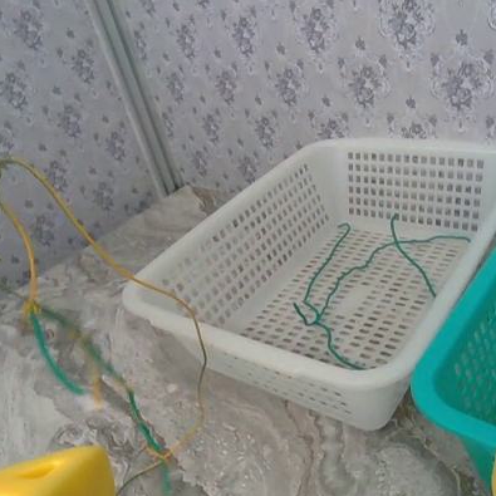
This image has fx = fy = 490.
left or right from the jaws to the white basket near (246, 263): Left.
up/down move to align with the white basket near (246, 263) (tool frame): Down 14 centimetres.
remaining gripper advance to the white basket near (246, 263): 41 centimetres.
